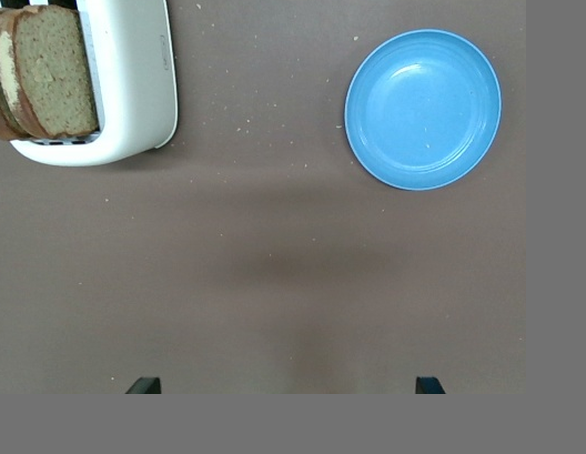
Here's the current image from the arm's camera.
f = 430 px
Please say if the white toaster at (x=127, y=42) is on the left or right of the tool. left
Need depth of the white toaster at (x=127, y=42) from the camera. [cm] 40.8
